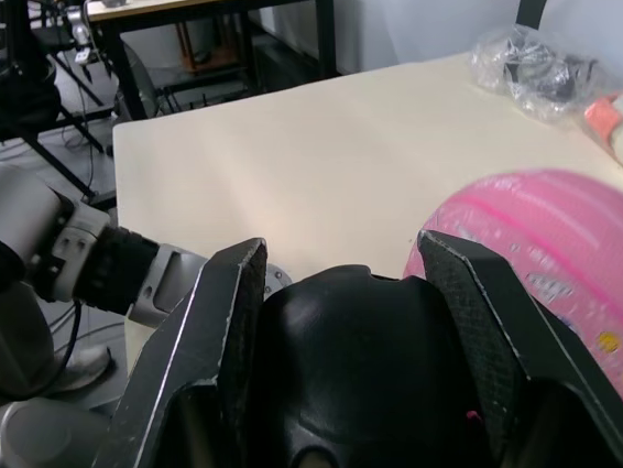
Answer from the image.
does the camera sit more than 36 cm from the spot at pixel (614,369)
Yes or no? no
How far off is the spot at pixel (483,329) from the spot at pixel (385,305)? 1.9 cm
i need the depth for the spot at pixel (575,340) 6.3 cm
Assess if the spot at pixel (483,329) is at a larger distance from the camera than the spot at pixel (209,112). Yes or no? no
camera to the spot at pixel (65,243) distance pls 28.4 cm
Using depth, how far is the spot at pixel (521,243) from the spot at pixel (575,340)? 19.9 cm
